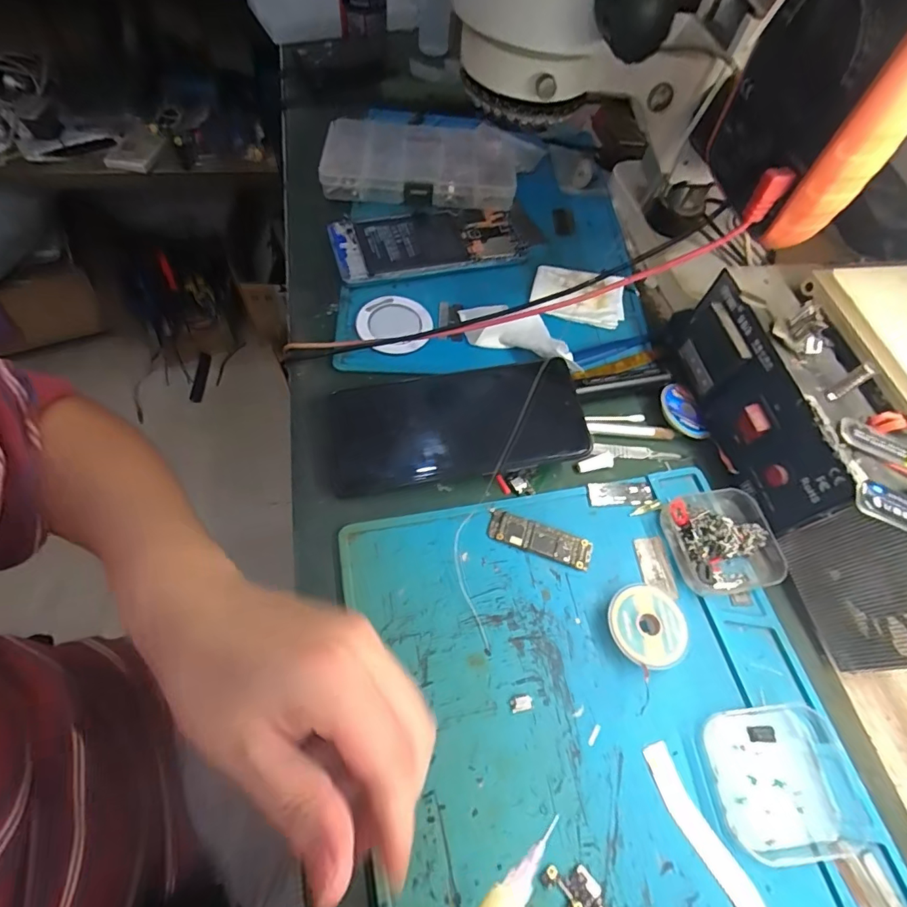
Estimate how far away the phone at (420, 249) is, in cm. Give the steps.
Opposite edges: (332, 253), (535, 224)
Physical span across the view ≈ 17.7 cm
Span in the image = √((535 − 332)² + (253 − 224)²) = 205 px
Focal length ≈ 480 px
Distance = focal length × physical span ÷ span in the image = 480 × 17.7 ÷ 205 = 41.4 cm
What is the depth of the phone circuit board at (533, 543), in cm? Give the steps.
Opposite edges: (489, 521), (590, 558)
Physical span across the view ≈ 6.7 cm
Span in the image = √((590 − 489)² + (558 − 521)²) = 108 px
Distance = focal length × physical span ÷ span in the image = 480 × 6.7 ÷ 108 = 29.8 cm
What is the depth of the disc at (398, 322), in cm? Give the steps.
Opposite edges: (354, 325), (433, 325)
Physical span across the view ≈ 6.1 cm
Span in the image = 433 − 354 = 79 px
Distance = focal length × physical span ÷ span in the image = 480 × 6.1 ÷ 79 = 37.1 cm
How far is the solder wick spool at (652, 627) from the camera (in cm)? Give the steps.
Opposite edges: (647, 585), (648, 670)
Physical span across the view ≈ 4.9 cm
Span in the image = √((648 − 647)² + (670 − 585)²) = 85 px
Distance = focal length × physical span ÷ span in the image = 480 × 4.9 ÷ 85 = 27.7 cm
